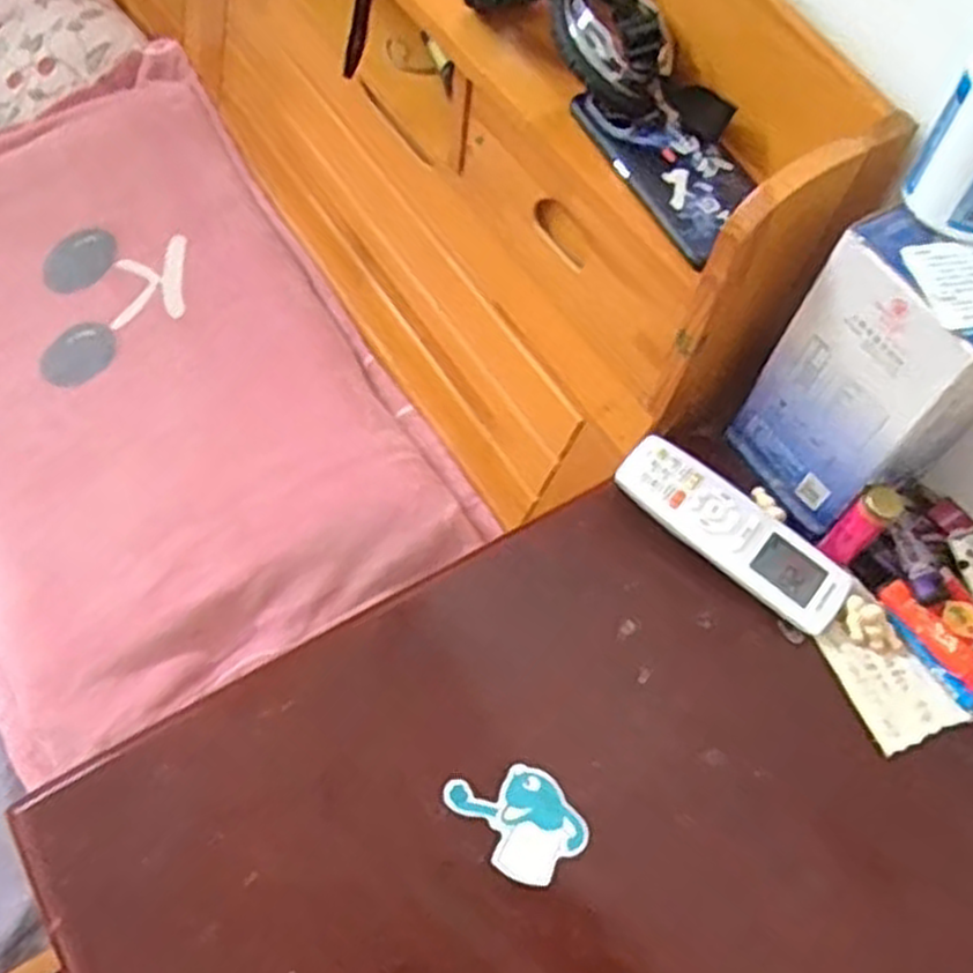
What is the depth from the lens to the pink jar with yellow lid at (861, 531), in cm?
57.1
